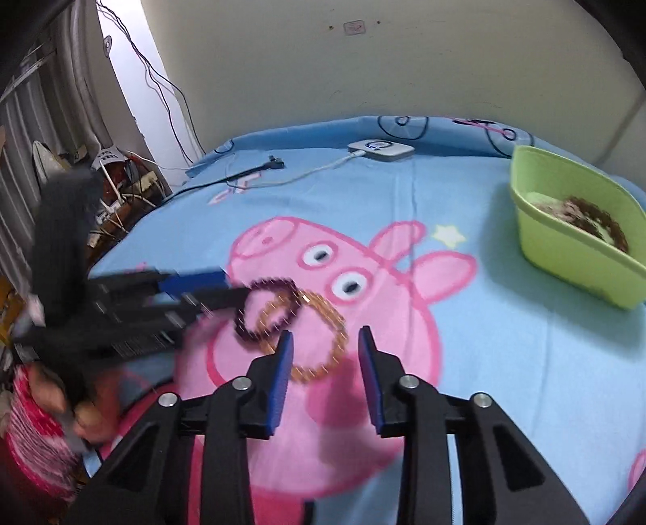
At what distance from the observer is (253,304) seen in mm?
184

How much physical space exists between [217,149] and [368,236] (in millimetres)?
534

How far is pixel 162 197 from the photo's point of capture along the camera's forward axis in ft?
1.937

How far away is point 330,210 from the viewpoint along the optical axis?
244 millimetres

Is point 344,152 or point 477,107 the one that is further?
point 344,152

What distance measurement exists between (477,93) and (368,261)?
291 millimetres

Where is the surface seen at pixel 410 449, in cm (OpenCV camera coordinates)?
(2.3, 4.6, 5.1)

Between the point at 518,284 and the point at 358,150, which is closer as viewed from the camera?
the point at 518,284

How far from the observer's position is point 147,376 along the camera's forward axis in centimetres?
15.8

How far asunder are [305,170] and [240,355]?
0.877 feet

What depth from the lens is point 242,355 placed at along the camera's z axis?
0.155 metres

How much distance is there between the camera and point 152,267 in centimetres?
27.1

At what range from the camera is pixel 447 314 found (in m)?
0.137

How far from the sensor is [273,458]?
0.104 m

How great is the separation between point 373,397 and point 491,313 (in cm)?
10.1

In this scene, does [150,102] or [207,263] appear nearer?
[207,263]

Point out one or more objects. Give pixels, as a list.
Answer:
- gold bracelet [323,339]
- green bin [573,241]

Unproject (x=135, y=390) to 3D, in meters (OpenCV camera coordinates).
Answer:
(-0.163, 0.099, 0.151)
